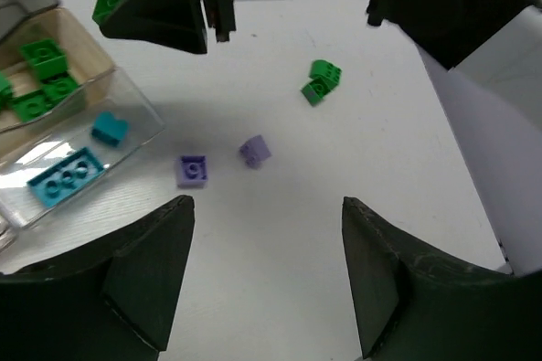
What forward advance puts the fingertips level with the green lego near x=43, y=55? 232 mm
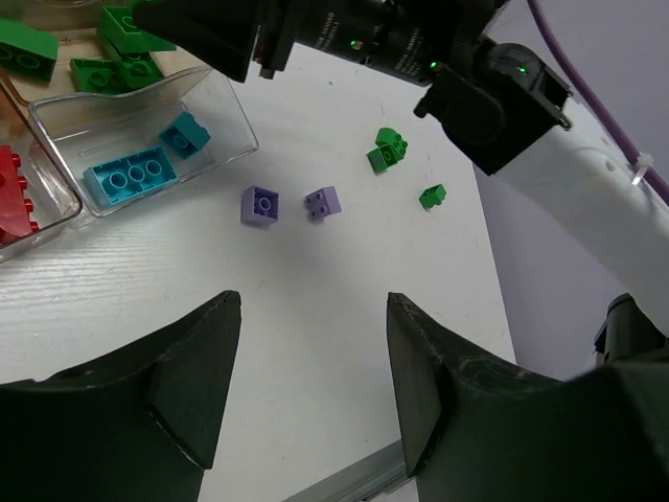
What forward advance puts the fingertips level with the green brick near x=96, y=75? 247 mm
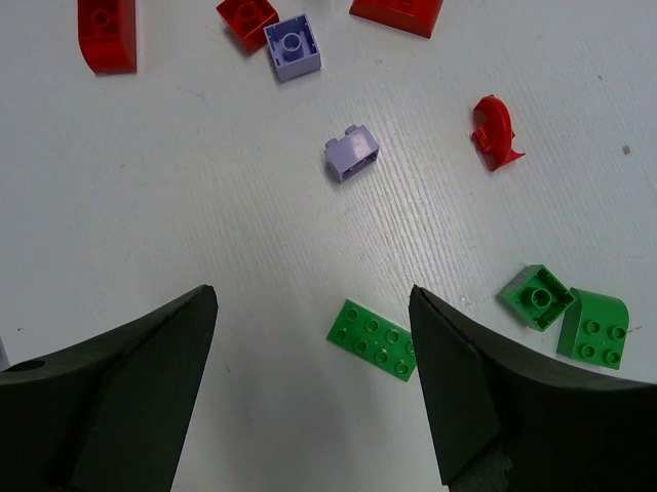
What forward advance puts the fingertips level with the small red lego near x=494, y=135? 151 mm
